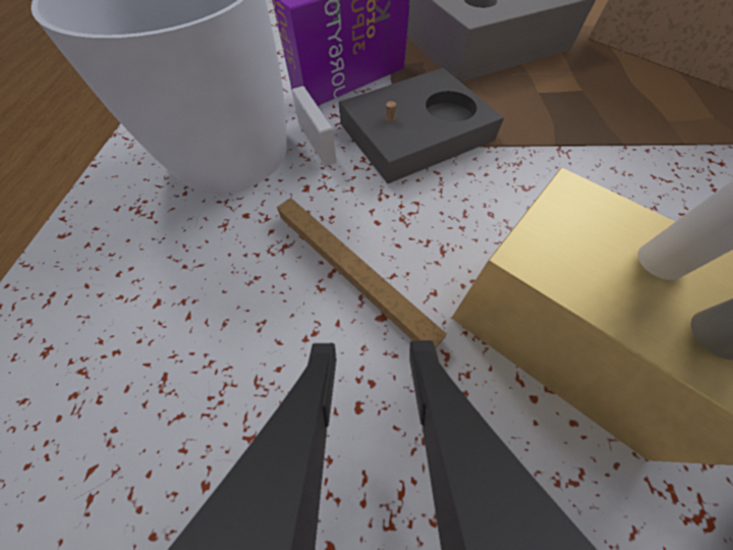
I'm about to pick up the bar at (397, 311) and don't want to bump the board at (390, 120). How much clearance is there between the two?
about 2 inches
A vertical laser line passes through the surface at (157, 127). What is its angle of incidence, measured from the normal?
about 86 deg
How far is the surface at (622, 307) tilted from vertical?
about 90 deg
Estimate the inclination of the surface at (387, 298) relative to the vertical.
about 89 deg
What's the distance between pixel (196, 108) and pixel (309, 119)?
about 3 inches
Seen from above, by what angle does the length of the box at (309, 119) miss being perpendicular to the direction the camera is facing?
about 64 deg
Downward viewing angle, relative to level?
about 61 deg
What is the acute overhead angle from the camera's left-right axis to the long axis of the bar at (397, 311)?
about 46 deg
